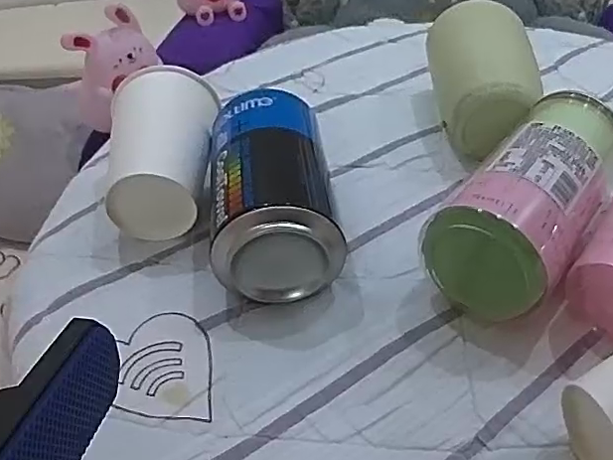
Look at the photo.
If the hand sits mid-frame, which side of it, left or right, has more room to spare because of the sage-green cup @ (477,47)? left
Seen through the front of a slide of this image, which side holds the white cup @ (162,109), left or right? left
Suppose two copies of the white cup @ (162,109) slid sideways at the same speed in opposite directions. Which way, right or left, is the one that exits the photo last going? right
